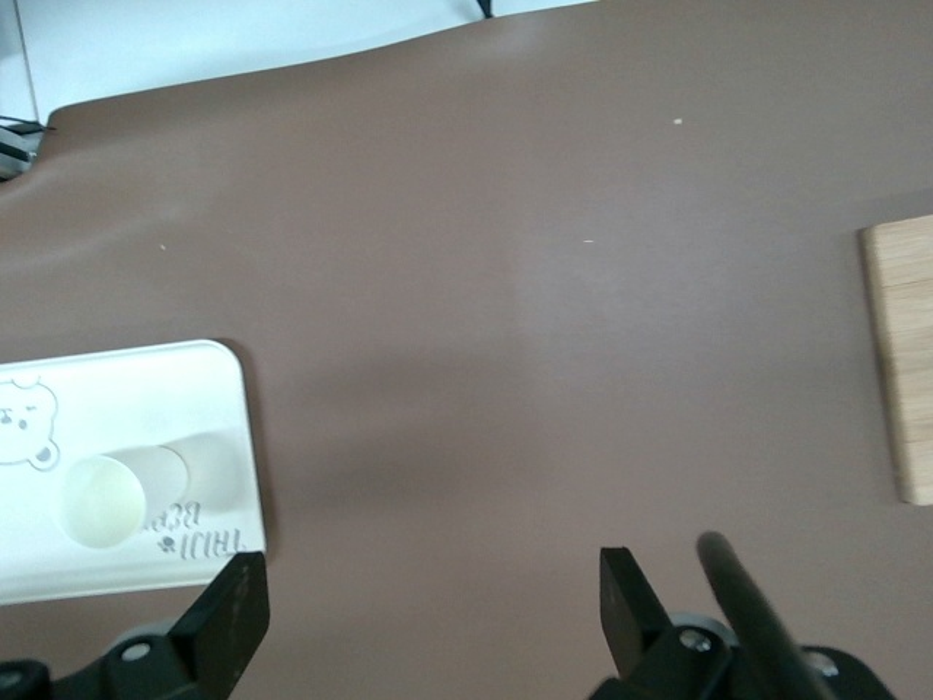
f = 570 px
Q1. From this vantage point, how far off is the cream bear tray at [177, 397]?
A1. 51.4 centimeters

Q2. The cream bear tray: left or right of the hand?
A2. left

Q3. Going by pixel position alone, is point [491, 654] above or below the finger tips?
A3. below

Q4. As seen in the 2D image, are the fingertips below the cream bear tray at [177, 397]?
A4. yes

